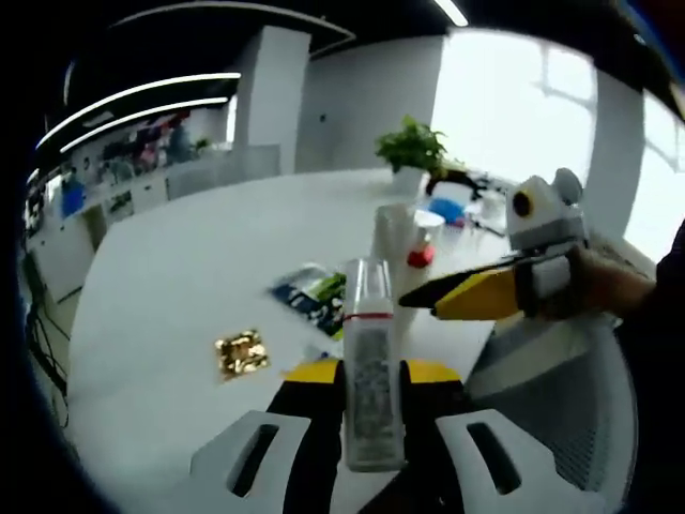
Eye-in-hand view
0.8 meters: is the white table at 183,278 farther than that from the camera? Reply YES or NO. NO
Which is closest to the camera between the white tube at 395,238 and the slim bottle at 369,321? the slim bottle
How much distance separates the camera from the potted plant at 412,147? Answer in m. around 0.92 meters
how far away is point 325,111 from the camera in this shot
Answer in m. around 2.61 meters
